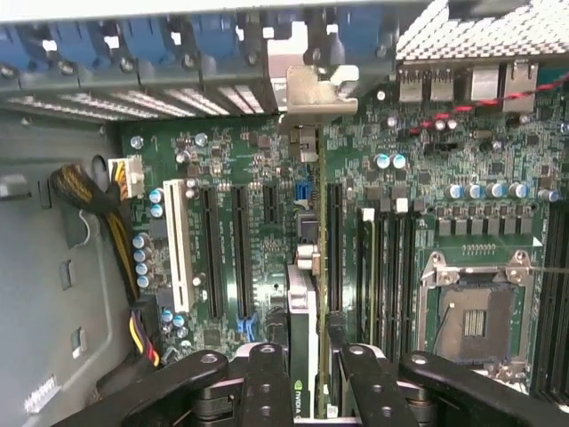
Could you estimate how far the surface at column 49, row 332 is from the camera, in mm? 166
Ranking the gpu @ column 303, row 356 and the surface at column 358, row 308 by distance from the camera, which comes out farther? surface at column 358, row 308
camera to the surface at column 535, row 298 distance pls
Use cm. 23.6
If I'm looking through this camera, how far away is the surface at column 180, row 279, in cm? 22.8
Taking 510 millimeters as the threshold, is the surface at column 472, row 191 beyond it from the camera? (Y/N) N.
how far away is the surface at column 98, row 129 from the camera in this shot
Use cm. 21.2
